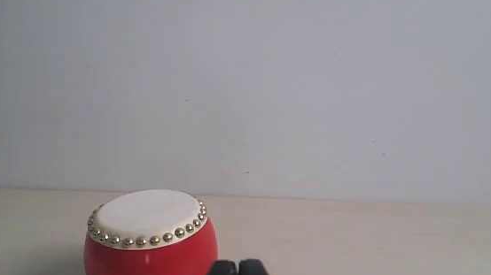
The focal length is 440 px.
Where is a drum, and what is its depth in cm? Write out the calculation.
Location: (151, 257)
Edge pixels: (84, 267), (217, 248)
Size in the image = √((217 - 84)² + (267 - 248)²) = 134 px
Real size ≈ 13.1 cm
Distance = focal length · real size / size in the image = 440 · 13.1 / 134 = 43.0 cm
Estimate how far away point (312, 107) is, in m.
0.617
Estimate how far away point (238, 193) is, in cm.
70.1
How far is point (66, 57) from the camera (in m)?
0.651
